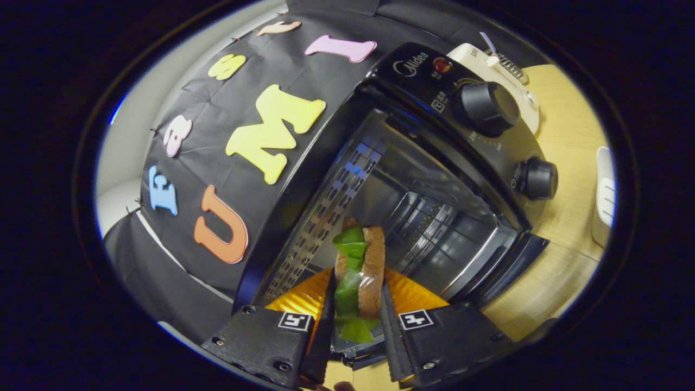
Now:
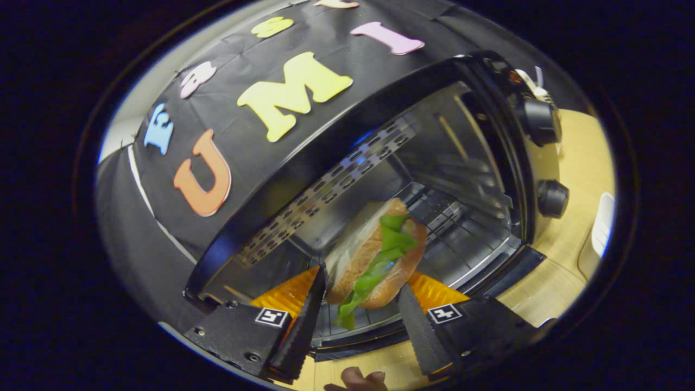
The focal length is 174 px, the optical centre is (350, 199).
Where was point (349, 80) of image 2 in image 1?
[322, 103]
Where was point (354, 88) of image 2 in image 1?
[327, 110]
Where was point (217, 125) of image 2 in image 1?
[215, 178]
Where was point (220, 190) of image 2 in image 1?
[240, 239]
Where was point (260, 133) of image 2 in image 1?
[258, 179]
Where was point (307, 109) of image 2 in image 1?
[293, 144]
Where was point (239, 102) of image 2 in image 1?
[227, 152]
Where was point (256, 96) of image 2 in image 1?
[241, 143]
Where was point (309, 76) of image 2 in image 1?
[283, 110]
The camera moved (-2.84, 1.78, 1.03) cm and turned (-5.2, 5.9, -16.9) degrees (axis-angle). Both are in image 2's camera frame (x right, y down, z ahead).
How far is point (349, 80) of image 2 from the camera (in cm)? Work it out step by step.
Match in image 1: (322, 103)
Lens distortion: too large to triangulate
Depth by eye: about 44.6 cm
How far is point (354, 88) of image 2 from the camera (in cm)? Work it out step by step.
Match in image 1: (327, 110)
Lens distortion: too large to triangulate
Depth by eye: about 45.6 cm
